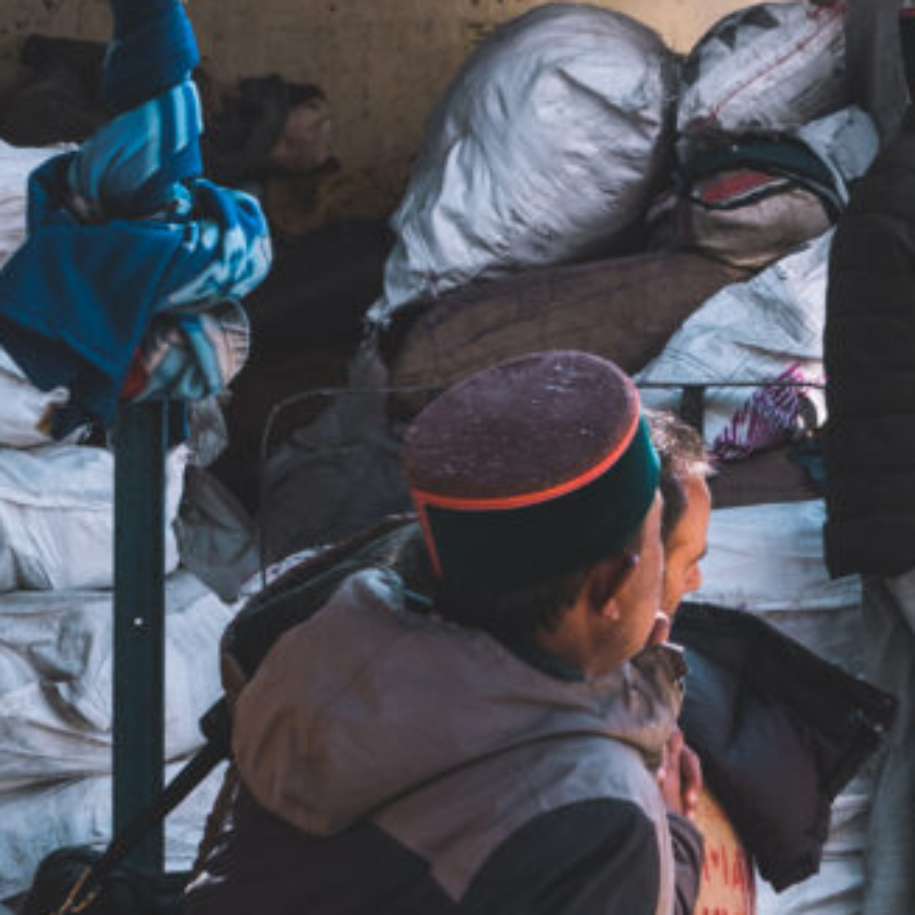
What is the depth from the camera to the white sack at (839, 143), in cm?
649.6
